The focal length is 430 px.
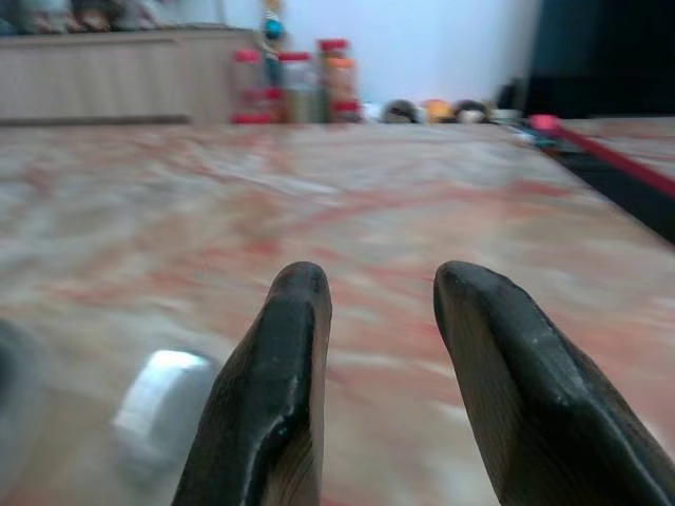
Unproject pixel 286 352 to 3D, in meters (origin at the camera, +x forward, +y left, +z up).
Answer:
(0.063, 0.007, -0.015)

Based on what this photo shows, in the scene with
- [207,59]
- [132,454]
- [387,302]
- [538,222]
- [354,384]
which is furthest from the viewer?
[207,59]

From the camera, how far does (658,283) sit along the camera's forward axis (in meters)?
0.28

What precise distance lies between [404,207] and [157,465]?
31.2 centimetres

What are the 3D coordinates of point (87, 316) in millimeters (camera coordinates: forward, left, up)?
(263, 154, -41)

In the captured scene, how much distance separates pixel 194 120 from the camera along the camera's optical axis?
3.186 ft

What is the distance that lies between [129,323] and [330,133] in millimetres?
594

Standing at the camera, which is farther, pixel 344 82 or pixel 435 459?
pixel 344 82

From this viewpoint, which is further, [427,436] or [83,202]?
[83,202]

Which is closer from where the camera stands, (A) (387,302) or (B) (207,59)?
(A) (387,302)

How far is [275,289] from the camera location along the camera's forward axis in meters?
0.09

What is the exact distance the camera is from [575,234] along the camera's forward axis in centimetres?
35.3

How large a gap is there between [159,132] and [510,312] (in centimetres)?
78.9

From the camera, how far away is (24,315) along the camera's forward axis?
0.873 feet

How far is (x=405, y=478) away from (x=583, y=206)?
0.35m

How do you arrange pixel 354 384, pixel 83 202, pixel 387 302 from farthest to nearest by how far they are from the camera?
pixel 83 202
pixel 387 302
pixel 354 384

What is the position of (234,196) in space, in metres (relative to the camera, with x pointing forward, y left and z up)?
(0.454, 0.109, 0.058)

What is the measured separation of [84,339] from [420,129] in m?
0.71

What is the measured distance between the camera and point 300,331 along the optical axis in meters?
0.07

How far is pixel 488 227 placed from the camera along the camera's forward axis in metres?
0.37

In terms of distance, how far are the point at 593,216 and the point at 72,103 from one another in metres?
1.07

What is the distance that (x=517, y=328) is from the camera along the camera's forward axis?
6.6 centimetres

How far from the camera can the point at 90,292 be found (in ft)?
0.95
